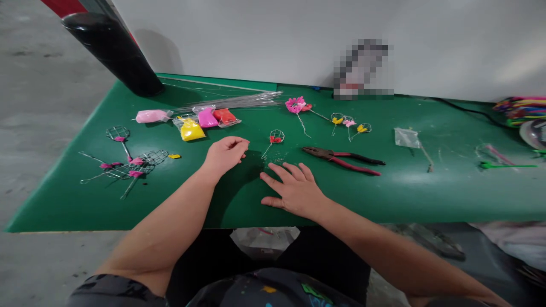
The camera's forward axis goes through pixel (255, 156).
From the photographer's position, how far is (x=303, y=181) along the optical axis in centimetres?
26.4

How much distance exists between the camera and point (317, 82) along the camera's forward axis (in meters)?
0.443

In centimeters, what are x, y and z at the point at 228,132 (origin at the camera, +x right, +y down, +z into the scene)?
(-7.1, -8.2, 34.7)

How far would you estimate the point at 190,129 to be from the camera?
1.045ft

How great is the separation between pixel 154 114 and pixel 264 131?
0.895 ft

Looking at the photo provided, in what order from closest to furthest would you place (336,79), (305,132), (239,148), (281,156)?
(239,148)
(281,156)
(305,132)
(336,79)

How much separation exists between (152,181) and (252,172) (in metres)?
0.209

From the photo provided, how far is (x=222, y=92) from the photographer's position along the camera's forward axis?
0.409 metres

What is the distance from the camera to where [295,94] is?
43.8 cm

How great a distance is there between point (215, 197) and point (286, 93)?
17.77 inches

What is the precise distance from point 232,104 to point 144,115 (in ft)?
0.728

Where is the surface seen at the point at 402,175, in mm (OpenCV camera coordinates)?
(375, 68, 344)

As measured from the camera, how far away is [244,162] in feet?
1.020

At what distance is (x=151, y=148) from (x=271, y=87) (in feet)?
1.368

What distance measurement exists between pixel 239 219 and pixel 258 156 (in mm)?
177

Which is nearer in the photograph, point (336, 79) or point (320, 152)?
point (320, 152)

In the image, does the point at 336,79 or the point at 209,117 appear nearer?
the point at 209,117

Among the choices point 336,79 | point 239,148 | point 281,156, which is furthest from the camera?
point 336,79

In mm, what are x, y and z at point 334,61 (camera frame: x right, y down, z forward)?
(260, -413, 442)

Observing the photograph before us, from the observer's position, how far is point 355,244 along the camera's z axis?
21.1cm

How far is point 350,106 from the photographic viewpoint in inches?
17.43

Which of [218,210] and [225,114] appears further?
[225,114]

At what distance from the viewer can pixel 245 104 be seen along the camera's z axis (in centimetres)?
39.4
